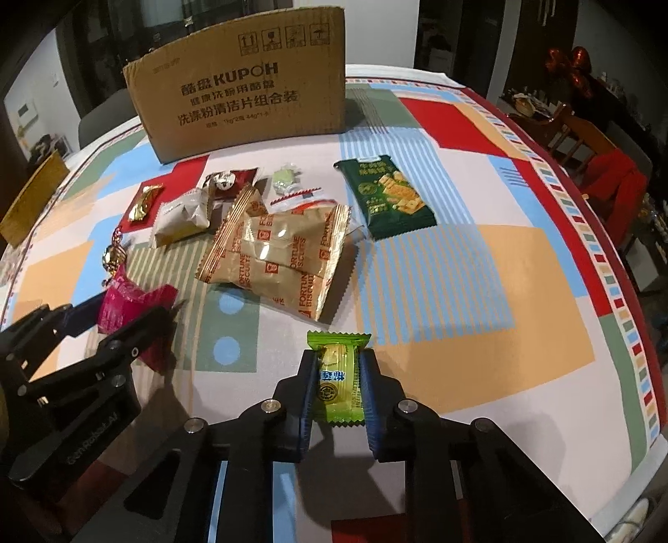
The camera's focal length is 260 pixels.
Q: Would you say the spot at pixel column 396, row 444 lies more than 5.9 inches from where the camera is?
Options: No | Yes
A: No
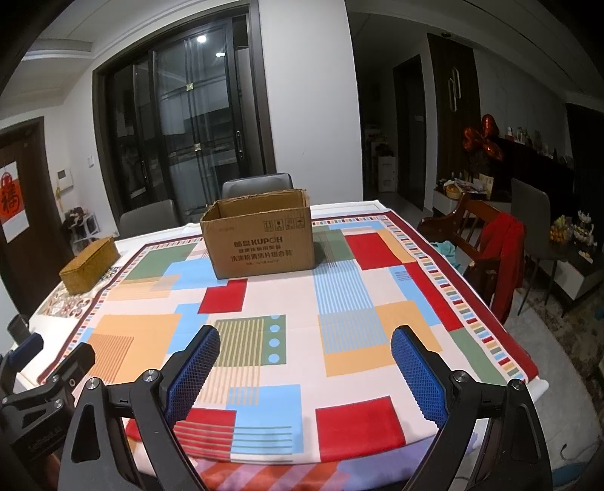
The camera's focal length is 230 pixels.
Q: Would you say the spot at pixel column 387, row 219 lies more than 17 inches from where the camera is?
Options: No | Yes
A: Yes
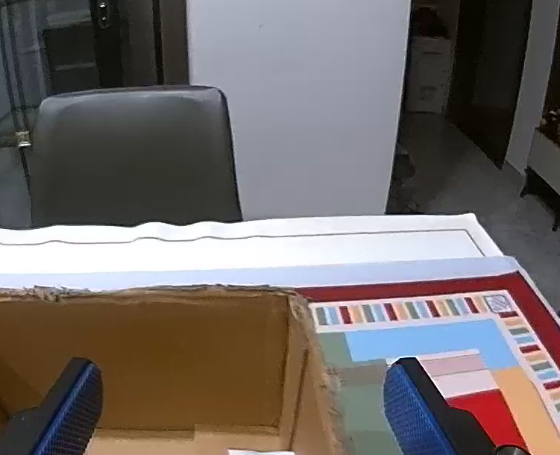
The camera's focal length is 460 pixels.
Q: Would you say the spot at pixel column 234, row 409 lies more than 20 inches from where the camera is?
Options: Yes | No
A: No
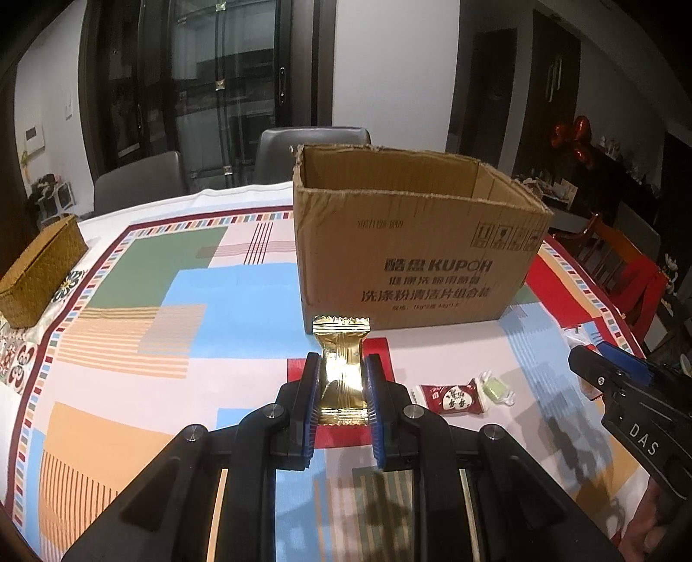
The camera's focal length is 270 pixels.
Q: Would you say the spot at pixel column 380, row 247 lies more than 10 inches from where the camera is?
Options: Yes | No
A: No
